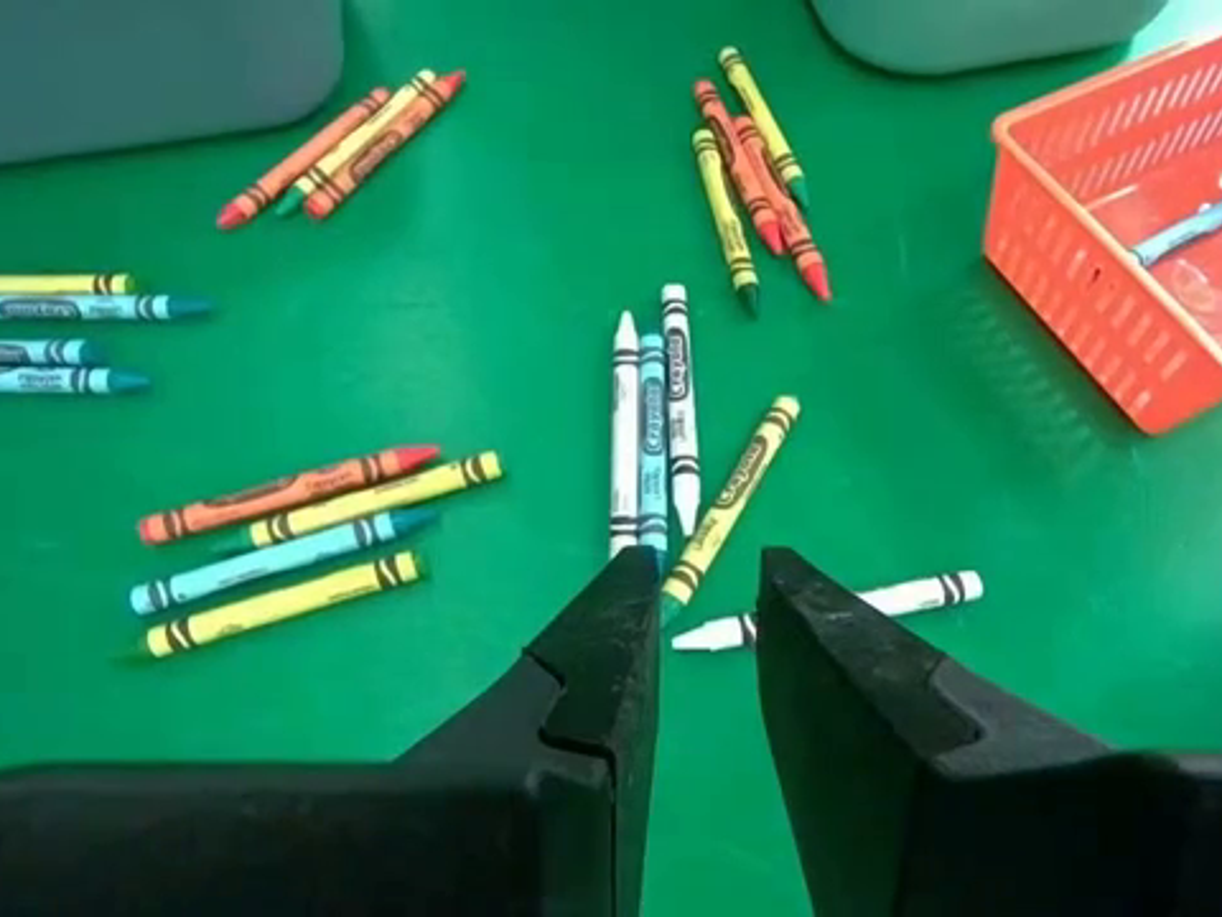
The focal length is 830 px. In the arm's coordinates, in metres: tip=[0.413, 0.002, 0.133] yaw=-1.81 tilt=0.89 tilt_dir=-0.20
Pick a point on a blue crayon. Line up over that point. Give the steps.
Blue crayon: at (1202, 220)
Spot straight below the gripper: (705, 767)
Error right in the picture ≈ 0.190 m
Error up in the picture ≈ 0.188 m
Picture right, in the arm's axes = (cos(yaw), sin(yaw)) = (cos(-1.81), sin(-1.81)) = (-0.237, -0.972)
Picture up, in the arm's axes = (-sin(yaw), cos(yaw)) = (0.972, -0.237)
Move = error right × picture right + error up × picture up = 0.190 × (-0.237, -0.972) + 0.188 × (0.972, -0.237) = (0.138, -0.229) m
Target = tip + move = (0.413, 0.002) + (0.138, -0.229) = (0.551, -0.227) m
Length of the move = √(0.138² + (-0.229)²) = 0.267 m
Lined up already (within 0.02 m)? 0.267 ≥ 0.02, so no
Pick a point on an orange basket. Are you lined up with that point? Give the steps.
Orange basket: at (1108, 306)
Spot straight below the gripper: (705, 767)
Error right in the picture ≈ 0.128 m
Error up in the picture ≈ 0.127 m
Picture right, in the arm's axes = (cos(yaw), sin(yaw)) = (cos(-1.81), sin(-1.81)) = (-0.237, -0.972)
Picture up, in the arm's axes = (-sin(yaw), cos(yaw)) = (0.972, -0.237)
Move = error right × picture right + error up × picture up = 0.128 × (-0.237, -0.972) + 0.127 × (0.972, -0.237) = (0.093, -0.155) m
Target = tip + move = (0.413, 0.002) + (0.093, -0.155) = (0.506, -0.153) m
Length of the move = √(0.093² + (-0.155)²) = 0.181 m
Lined up (within 0.02 m)? 0.181 ≥ 0.02, so no
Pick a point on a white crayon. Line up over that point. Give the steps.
White crayon: at (920, 597)
Spot straight below the gripper: (705, 767)
Error right in the picture ≈ 0.065 m
Error up in the picture ≈ 0.047 m
Picture right, in the arm's axes = (cos(yaw), sin(yaw)) = (cos(-1.81), sin(-1.81)) = (-0.237, -0.972)
Picture up, in the arm's axes = (-sin(yaw), cos(yaw)) = (0.972, -0.237)
Move = error right × picture right + error up × picture up = 0.065 × (-0.237, -0.972) + 0.047 × (0.972, -0.237) = (0.030, -0.074) m
Target = tip + move = (0.413, 0.002) + (0.030, -0.074) = (0.443, -0.072) m
Length of the move = √(0.030² + (-0.074)²) = 0.080 m
Lined up already (within 0.02 m)? 0.080 ≥ 0.02, so no
